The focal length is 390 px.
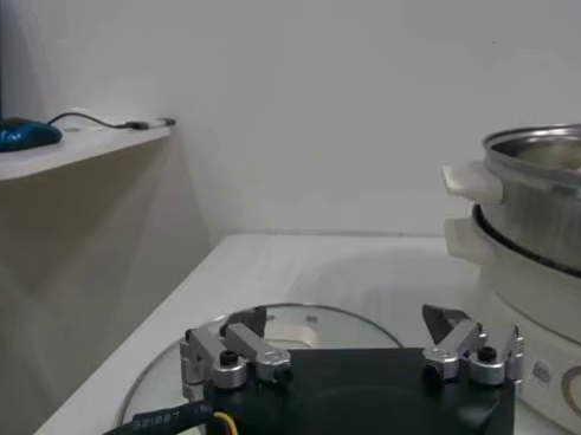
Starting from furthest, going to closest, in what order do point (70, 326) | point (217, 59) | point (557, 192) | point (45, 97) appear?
1. point (70, 326)
2. point (45, 97)
3. point (217, 59)
4. point (557, 192)

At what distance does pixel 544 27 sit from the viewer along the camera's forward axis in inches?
21.20

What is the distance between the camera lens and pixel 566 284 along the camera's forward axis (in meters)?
0.264

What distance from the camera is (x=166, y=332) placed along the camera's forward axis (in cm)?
48.7

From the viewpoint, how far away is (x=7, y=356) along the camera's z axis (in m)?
1.046

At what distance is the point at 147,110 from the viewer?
74.4 centimetres

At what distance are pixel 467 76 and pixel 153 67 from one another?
21.19 inches

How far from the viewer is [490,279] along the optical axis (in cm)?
34.7

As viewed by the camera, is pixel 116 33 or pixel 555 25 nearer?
pixel 555 25

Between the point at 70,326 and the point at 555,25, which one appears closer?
the point at 555,25

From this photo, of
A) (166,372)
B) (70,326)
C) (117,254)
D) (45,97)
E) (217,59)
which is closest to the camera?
(166,372)

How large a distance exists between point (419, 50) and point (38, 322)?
1030mm

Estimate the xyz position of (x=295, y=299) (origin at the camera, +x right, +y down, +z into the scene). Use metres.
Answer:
(0.008, 0.113, 0.533)

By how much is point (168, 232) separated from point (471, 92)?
24.58 inches

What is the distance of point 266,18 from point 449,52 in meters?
0.297

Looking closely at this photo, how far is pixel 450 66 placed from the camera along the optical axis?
59.2 cm

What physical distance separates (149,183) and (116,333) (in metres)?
0.392

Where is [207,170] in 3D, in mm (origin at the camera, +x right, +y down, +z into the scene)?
(-155, -88, 755)

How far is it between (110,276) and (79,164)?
0.247 meters

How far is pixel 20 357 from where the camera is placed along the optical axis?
3.403 feet

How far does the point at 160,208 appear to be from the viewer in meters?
0.804

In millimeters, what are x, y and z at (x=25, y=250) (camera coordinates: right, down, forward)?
(-585, 73, 911)

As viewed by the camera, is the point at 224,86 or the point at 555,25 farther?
the point at 224,86
